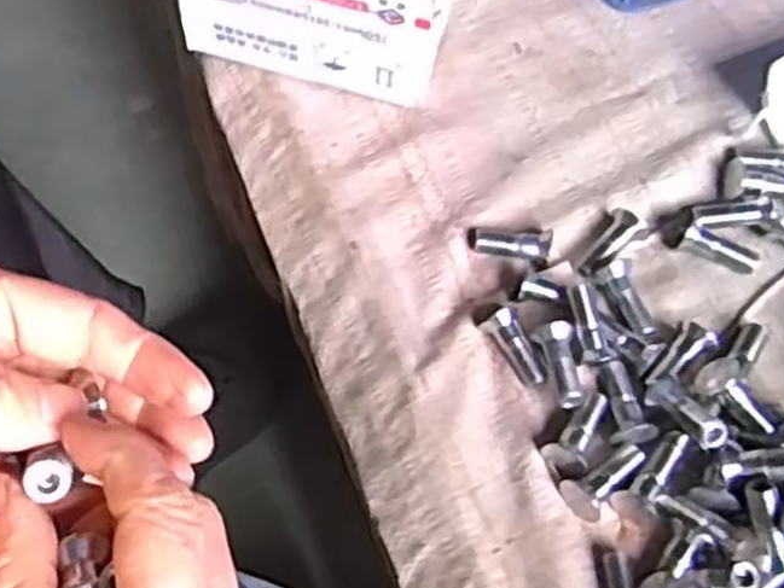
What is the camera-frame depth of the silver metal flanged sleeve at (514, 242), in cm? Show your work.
Opposite edges: (467, 241), (552, 245)
Physical span across the view: about 3.9 cm
Span in pixels = sqrt((552 - 467)^2 + (245 - 241)^2) = 85 px
Focal length: about 940 px
Depth = focal length * physical span / span in pixels = 940 * 3.9 / 85 = 43.1 cm
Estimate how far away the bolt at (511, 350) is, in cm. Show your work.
Opposite edges: (491, 313), (544, 383)
Physical span across the view: about 3.8 cm
Span in pixels = sqrt((544 - 491)^2 + (383 - 313)^2) = 88 px
Depth = focal length * physical span / span in pixels = 940 * 3.8 / 88 = 40.6 cm
